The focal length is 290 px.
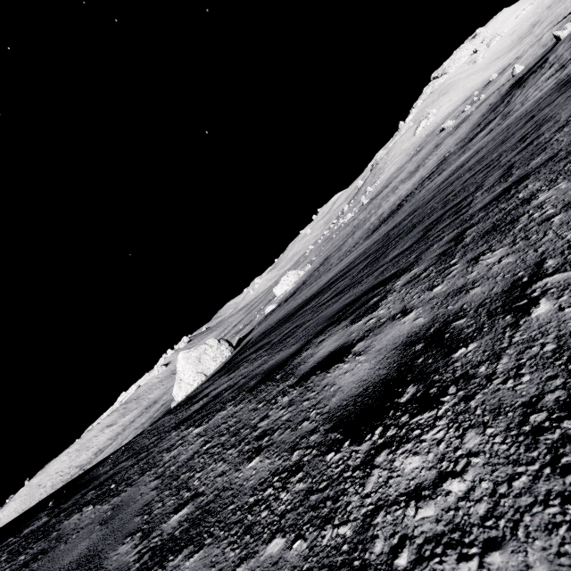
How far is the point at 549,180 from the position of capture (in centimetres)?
296

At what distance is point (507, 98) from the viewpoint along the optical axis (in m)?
28.2

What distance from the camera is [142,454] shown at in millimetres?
4312

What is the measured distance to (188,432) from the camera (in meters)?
3.62

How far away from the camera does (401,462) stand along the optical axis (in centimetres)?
106

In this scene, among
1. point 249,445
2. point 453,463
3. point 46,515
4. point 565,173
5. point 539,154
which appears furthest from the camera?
point 539,154

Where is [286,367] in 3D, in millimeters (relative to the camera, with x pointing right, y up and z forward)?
(15, -938, 3279)

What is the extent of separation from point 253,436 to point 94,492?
3.23 metres

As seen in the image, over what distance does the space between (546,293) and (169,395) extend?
59.3 m

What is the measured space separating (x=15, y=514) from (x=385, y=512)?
94347 mm

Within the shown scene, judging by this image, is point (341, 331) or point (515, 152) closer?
point (341, 331)

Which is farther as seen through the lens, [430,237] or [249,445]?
[430,237]

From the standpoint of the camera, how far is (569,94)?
30.2 feet

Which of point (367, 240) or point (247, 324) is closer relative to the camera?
point (367, 240)

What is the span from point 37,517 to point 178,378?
17777 mm

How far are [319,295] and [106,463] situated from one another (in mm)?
7544

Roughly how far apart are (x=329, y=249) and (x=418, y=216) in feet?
142

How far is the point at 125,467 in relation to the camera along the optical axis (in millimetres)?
4098

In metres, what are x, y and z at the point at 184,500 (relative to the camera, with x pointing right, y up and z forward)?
(-0.70, -1.49, 1.98)

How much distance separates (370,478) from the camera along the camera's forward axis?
3.58 feet

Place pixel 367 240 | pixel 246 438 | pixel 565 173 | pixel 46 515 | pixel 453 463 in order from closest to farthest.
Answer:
pixel 453 463 → pixel 246 438 → pixel 565 173 → pixel 46 515 → pixel 367 240

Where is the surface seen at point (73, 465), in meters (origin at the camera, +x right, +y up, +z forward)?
(-47.15, -40.00, 63.53)

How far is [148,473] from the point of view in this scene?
314cm
